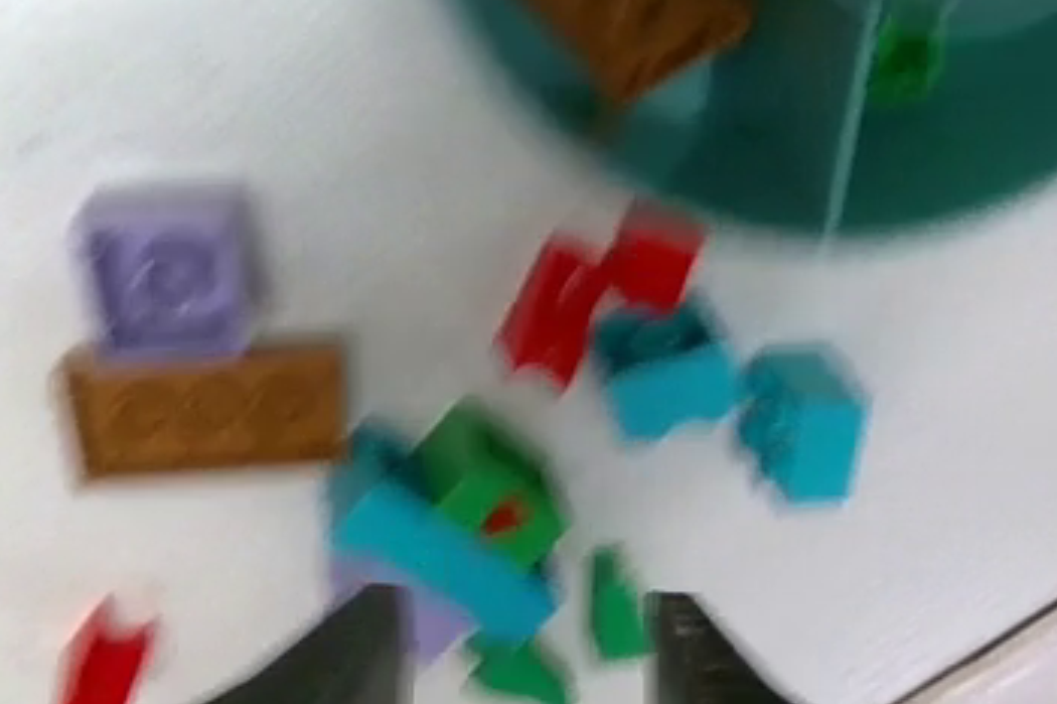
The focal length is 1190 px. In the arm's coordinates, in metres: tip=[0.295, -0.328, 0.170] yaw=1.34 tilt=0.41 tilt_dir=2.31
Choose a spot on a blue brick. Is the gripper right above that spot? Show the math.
Blue brick: at (385, 518)
Spot straight below the gripper: (392, 219)
Offset right in the picture ≈ -0.010 m
Offset up in the picture ≈ -0.064 m
Picture right, in the arm's axes = (cos(yaw), sin(yaw)) = (cos(1.34), sin(1.34)) = (0.229, 0.973)
Picture up, in the arm's axes = (-sin(yaw), cos(yaw)) = (-0.973, 0.229)
Move = offset right × picture right + offset up × picture up = -0.010 × (0.229, 0.973) + (-0.064) × (-0.973, 0.229) = (0.060, -0.024) m
Target = tip + move = (0.295, -0.328) + (0.060, -0.024) = (0.355, -0.352) m
Length of the move = √(0.060² + (-0.024)²) = 0.065 m
Lined up (within 0.02 m)? 0.065 ≥ 0.02, so no
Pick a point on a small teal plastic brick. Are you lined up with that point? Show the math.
Small teal plastic brick: at (665, 367)
Spot straight below the gripper: (392, 219)
Offset right in the picture ≈ 0.059 m
Offset up in the picture ≈ -0.030 m
Picture right, in the arm's axes = (cos(yaw), sin(yaw)) = (cos(1.34), sin(1.34)) = (0.229, 0.973)
Picture up, in the arm's axes = (-sin(yaw), cos(yaw)) = (-0.973, 0.229)
Move = offset right × picture right + offset up × picture up = 0.059 × (0.229, 0.973) + (-0.030) × (-0.973, 0.229) = (0.043, 0.051) m
Target = tip + move = (0.295, -0.328) + (0.043, 0.051) = (0.338, -0.277) m
Length of the move = √(0.043² + 0.051²) = 0.067 m
Lined up (within 0.02 m)? 0.067 ≥ 0.02, so no
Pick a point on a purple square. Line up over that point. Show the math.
Purple square: at (170, 246)
Spot straight below the gripper: (392, 219)
Offset right in the picture ≈ -0.048 m
Offset up in the picture ≈ 0.004 m
Picture right, in the arm's axes = (cos(yaw), sin(yaw)) = (cos(1.34), sin(1.34)) = (0.229, 0.973)
Picture up, in the arm's axes = (-sin(yaw), cos(yaw)) = (-0.973, 0.229)
Move = offset right × picture right + offset up × picture up = -0.048 × (0.229, 0.973) + 0.004 × (-0.973, 0.229) = (-0.015, -0.046) m
Target = tip + move = (0.295, -0.328) + (-0.015, -0.046) = (0.280, -0.374) m
Length of the move = √((-0.015)² + (-0.046)²) = 0.048 m
Already lined up (within 0.02 m)? 0.048 ≥ 0.02, so no
